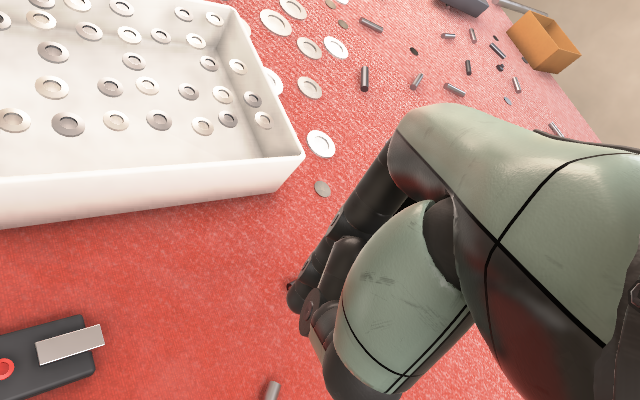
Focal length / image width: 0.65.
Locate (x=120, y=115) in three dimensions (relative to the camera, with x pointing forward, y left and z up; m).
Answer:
(0.430, 0.204, 0.086)

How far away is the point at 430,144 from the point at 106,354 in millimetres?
406

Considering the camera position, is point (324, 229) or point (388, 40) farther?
point (388, 40)

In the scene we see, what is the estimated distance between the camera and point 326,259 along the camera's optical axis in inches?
6.38

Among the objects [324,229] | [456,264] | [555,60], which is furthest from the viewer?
[555,60]

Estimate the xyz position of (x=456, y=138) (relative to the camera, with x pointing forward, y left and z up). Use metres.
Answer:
(0.099, -0.032, 0.014)

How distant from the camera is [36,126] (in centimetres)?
46.8

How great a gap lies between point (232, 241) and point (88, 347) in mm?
204

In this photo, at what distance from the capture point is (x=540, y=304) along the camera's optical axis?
0.194 ft

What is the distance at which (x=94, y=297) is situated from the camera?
0.420 metres

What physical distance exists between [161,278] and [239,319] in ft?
0.326

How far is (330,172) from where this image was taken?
701mm

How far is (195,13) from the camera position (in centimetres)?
61.2

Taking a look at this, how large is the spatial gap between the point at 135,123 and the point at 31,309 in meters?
0.251

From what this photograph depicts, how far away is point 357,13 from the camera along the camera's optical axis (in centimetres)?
105.7

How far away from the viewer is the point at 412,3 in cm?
129.5

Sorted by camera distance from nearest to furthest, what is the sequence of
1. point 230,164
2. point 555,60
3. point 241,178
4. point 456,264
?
1. point 456,264
2. point 230,164
3. point 241,178
4. point 555,60

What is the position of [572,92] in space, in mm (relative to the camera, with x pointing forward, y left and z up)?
(2767, -1657, 706)

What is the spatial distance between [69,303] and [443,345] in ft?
1.368

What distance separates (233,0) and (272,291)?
1.884ft

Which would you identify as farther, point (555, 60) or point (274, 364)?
point (555, 60)

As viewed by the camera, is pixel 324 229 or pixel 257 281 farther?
pixel 324 229

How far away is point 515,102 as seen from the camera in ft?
4.382
